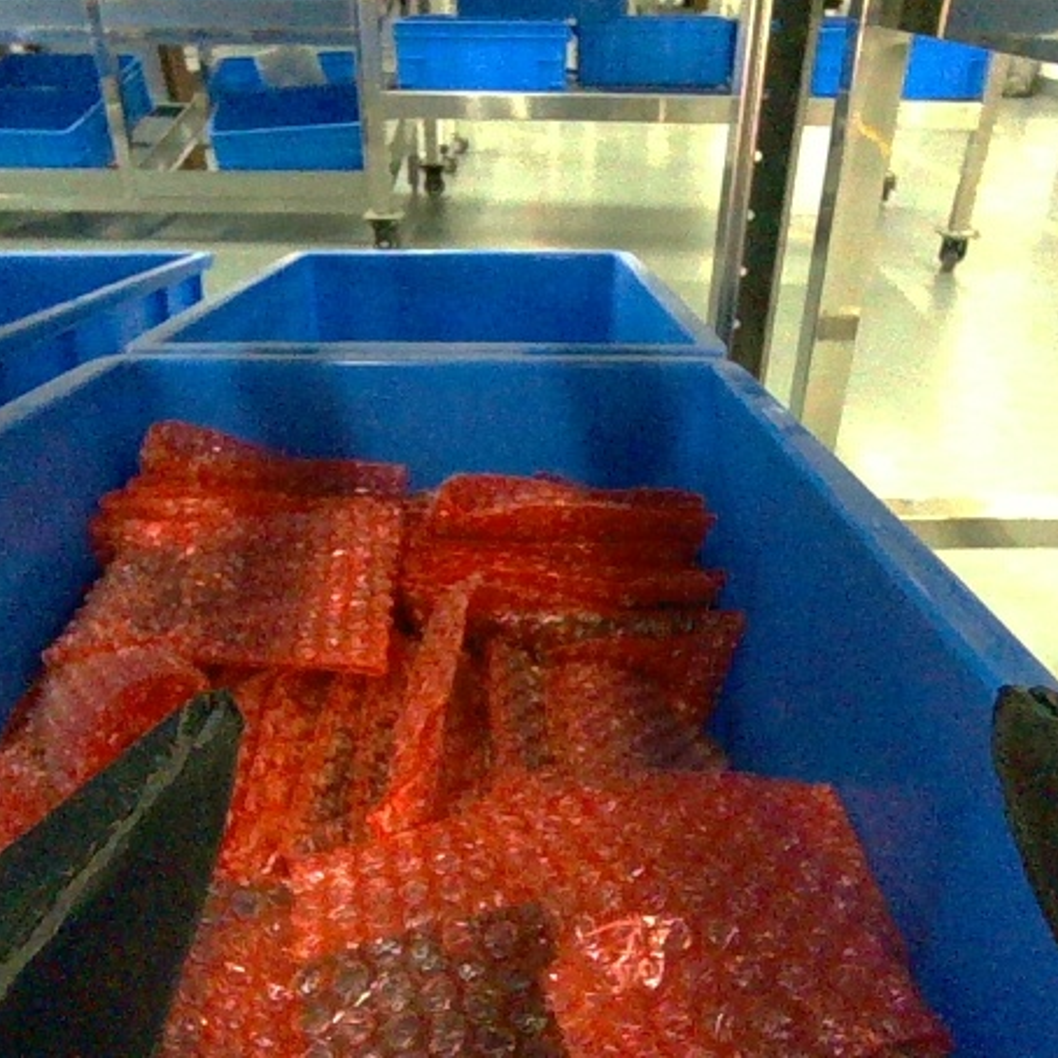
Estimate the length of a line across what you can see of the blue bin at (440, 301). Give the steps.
True size ≈ 34.1 cm
Edges: (211, 300), (684, 304)
Size in the image = √((684 - 211)² + (304 - 300)²) = 473 px
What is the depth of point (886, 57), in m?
0.68
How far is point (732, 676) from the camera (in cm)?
41.9
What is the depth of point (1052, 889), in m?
0.09
